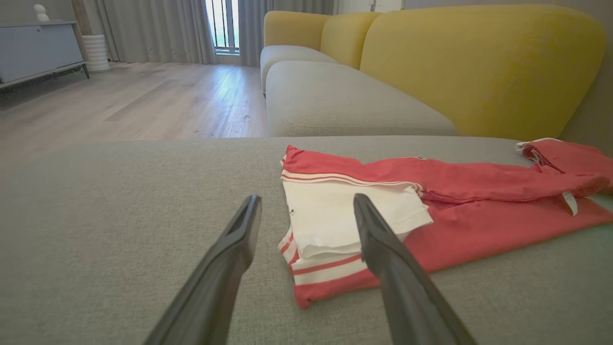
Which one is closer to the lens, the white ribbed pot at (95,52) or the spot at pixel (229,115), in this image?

The spot at pixel (229,115) is nearer the lens.

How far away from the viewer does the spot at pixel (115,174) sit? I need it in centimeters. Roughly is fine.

It's about 29 centimeters away.

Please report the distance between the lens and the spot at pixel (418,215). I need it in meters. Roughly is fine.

Maybe 0.21 meters.

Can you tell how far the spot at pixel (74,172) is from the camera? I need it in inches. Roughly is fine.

The spot at pixel (74,172) sits about 12 inches away.

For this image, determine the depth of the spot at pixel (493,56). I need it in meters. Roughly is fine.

It's about 0.63 meters away.

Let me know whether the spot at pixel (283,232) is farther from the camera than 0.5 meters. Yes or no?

No.

